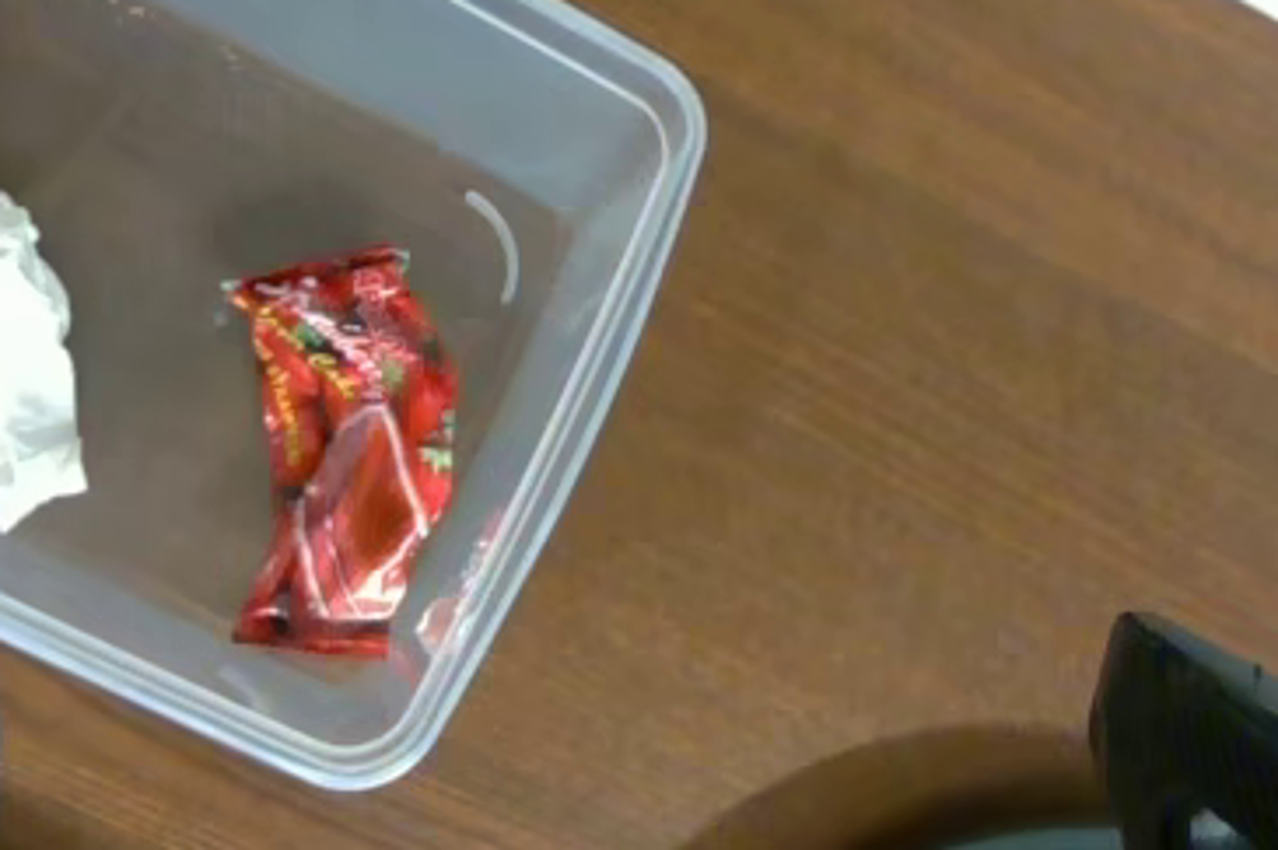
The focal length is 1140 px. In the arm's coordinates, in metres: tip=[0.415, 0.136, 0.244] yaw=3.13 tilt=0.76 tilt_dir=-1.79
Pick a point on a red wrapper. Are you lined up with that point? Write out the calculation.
Red wrapper: pixel (358, 376)
Going straight down, the gripper lands at: (386, 628)
Error right in the image: about -0.011 m
Error up in the image: about 0.069 m
Image right, in the arm's axes = (cos(yaw), sin(yaw)) = (cos(3.13), sin(3.13)) = (-1.000, 0.012)
Image up, in the arm's axes = (-sin(yaw), cos(yaw)) = (-0.012, -1.000)
Move = error right * image right + error up * image up = -0.011 * (-1.000, 0.012) + 0.069 * (-0.012, -1.000) = (0.010, -0.069) m
New position = tip + move = (0.415, 0.136) + (0.010, -0.069) = (0.425, 0.067) m
Length of the move = sqrt(0.010^2 + (-0.069)^2) = 0.070 m
Lined up (within 0.02 m)? 0.070 >= 0.02, so no
